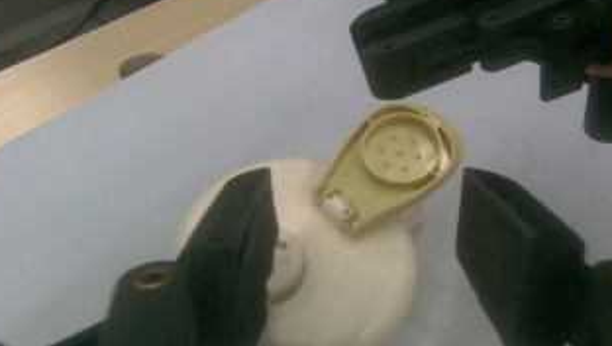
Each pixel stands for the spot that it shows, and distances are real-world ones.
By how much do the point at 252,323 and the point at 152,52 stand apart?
1.285ft

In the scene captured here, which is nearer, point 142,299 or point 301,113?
point 142,299

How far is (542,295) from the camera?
0.235 ft

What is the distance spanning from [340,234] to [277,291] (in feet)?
0.092

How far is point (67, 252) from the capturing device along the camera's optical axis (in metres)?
0.249

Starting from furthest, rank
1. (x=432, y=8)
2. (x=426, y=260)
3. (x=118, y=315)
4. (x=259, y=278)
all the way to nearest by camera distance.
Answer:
1. (x=426, y=260)
2. (x=432, y=8)
3. (x=259, y=278)
4. (x=118, y=315)

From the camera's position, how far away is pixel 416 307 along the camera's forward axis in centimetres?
24.6

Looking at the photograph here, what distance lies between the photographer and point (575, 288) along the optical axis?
70 mm

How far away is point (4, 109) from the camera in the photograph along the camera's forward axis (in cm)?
34.6

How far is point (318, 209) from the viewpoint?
0.455 feet

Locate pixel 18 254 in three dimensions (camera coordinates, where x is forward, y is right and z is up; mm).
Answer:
(245, -162, -46)

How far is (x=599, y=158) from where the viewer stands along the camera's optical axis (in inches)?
13.77

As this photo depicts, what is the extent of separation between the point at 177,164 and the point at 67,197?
0.230ft

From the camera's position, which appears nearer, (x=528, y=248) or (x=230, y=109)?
(x=528, y=248)

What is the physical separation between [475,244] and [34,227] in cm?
25.9

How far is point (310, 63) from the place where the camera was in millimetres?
395

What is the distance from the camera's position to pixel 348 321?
119 millimetres

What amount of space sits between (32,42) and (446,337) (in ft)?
5.682

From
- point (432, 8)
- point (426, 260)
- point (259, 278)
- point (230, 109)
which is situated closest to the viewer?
point (259, 278)

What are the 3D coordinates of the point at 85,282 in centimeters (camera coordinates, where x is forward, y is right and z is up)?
(23.9, -12.2, -6.0)

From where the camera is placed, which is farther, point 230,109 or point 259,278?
point 230,109

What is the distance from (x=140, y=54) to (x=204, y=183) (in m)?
0.193

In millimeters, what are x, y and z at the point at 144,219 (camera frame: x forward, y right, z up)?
(268, -100, -29)
